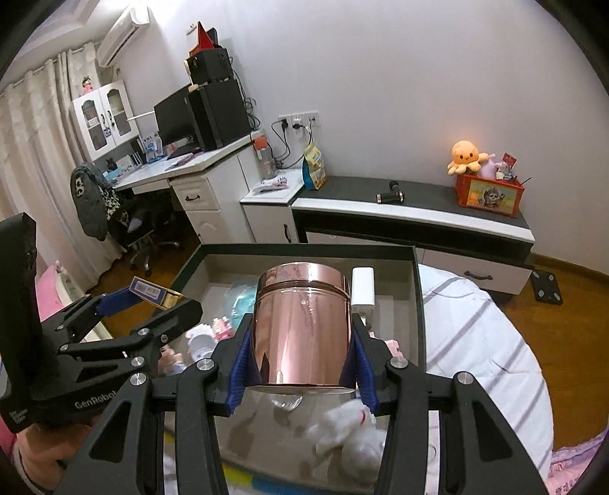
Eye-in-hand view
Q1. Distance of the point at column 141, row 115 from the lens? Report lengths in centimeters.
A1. 148.1 cm.

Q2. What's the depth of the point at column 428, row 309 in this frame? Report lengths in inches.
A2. 9.2 in.

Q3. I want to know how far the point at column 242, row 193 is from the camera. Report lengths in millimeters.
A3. 1236 mm.

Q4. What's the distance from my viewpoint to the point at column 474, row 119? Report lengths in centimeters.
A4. 73.0 cm.

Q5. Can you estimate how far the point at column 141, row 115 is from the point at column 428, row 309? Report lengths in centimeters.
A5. 247.3 cm.

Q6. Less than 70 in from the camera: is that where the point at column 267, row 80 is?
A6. Yes.

